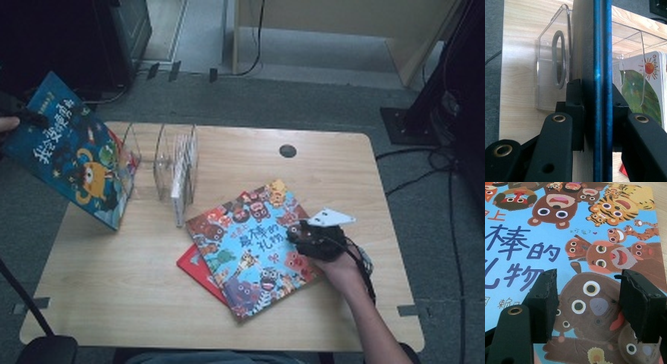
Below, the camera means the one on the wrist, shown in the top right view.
In this photo, of the surface at (518, 151) and the surface at (618, 101), the one closer to the camera is the surface at (518, 151).
The surface at (644, 137) and the surface at (518, 151) sit about 0.05 m from each other.
From the lens, the surface at (533, 15) is about 0.34 m away.
For the surface at (644, 137) versus the surface at (650, 76), the deeper object is the surface at (650, 76).
From the look of it, the surface at (517, 25) is 0.32 m from the camera.
